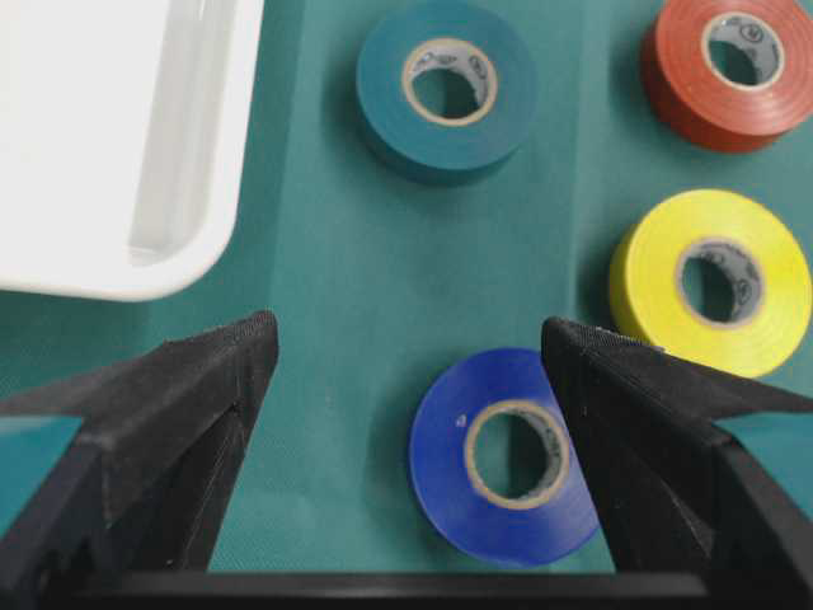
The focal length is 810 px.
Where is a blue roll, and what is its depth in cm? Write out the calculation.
Position in the image: (441, 34)
Edge pixels: (357, 92), (536, 92)
Span in the image = 536 − 357 = 179 px
Real span ≈ 7.0 cm
Distance from the camera = focal length × real span ÷ span in the image = 810 × 7.0 ÷ 179 = 31.7 cm
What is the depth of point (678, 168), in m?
0.33
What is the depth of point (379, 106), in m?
0.30
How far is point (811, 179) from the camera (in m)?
0.34
